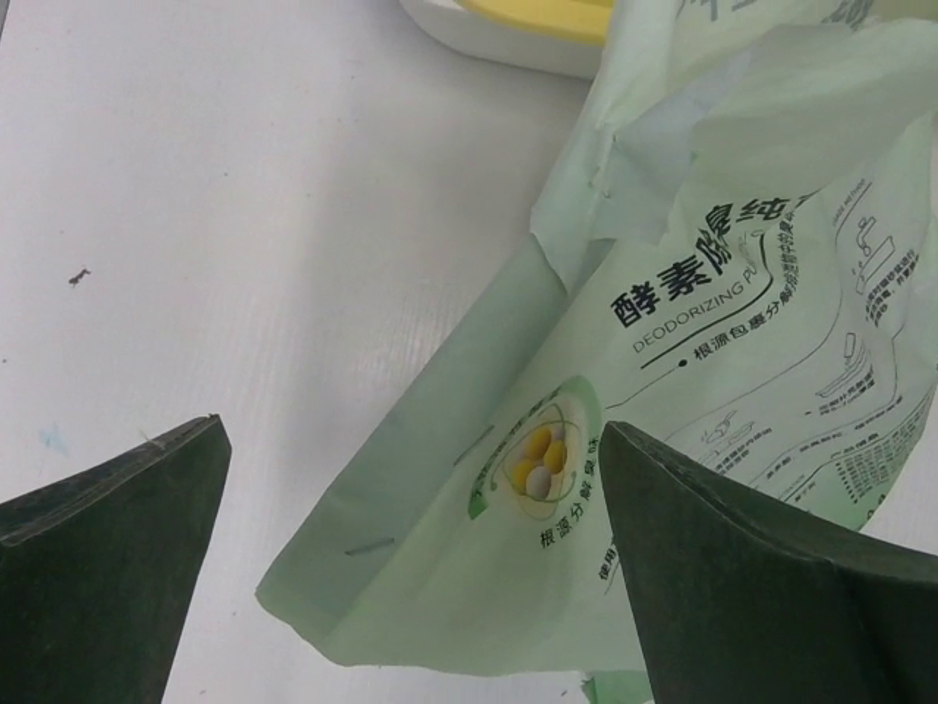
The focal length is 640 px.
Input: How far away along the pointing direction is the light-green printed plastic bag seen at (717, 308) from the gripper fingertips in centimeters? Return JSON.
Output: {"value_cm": 3.4}
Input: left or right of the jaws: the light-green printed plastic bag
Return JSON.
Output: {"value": "right"}
